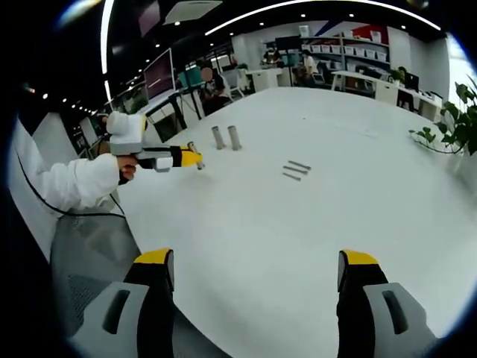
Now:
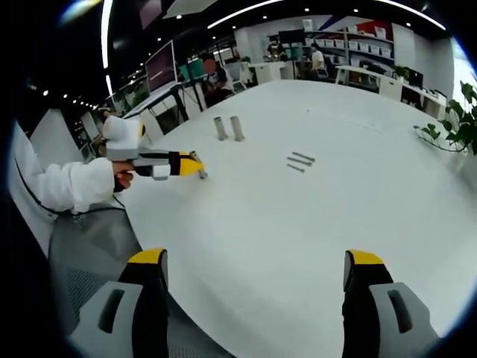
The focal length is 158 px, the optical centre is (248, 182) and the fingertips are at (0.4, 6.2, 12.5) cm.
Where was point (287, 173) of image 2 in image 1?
[283, 182]
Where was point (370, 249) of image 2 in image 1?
[364, 250]
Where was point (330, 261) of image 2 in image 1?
[325, 267]
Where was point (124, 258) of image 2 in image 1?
[124, 264]
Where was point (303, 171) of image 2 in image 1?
[299, 179]
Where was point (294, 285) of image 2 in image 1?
[289, 289]
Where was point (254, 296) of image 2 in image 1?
[252, 299]
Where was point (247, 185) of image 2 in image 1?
[244, 193]
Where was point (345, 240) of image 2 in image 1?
[340, 244]
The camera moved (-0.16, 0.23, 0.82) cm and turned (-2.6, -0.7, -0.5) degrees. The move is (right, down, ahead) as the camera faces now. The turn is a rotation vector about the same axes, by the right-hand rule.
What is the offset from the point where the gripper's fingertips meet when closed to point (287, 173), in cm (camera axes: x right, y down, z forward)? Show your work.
Match in image 1: (283, 182)
Lens distortion: small
Corrected for the turn = (283, 182) rotated by (2.6, 0.7, 0.5) degrees = (285, 175)
Parallax in x = 285 - 287 = -2 px, too small to triangulate
Depth ≈ 27.9 cm
Right of the camera = (x - centre x) × depth / focal length = (287 - 248) × 27.9 / 158 = 6.9 cm
Down from the camera = (y - centre y) × depth / focal length = (173 - 182) × 27.9 / 158 = -1.6 cm
From the fingertips = (right, down, depth) - fingertips = (6.9, -1.6, 27.9) - (0.4, 6.2, 12.5) = (6.5, -7.8, 15.4) cm
Would the fingertips close on that exact spot? no
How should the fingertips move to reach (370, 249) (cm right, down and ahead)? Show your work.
Match in image 1: (364, 250)
Lens distortion: too large to triangulate
Depth ≈ 14.8 cm
Right of the camera ≈ 16.1 cm
Down from the camera ≈ 8.8 cm
From the fingertips = (right, down, depth) - fingertips = (16.1, 8.8, 14.8) - (0.4, 6.2, 12.5) = (15.7, 2.6, 2.3) cm
Would the fingertips close on that exact spot? no
